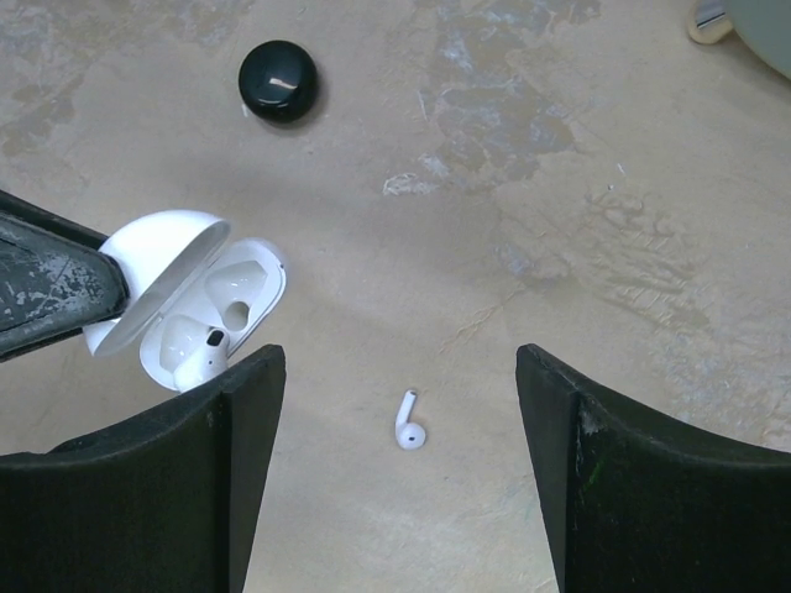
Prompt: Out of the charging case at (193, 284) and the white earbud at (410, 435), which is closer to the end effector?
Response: charging case

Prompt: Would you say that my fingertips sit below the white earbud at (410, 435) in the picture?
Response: no

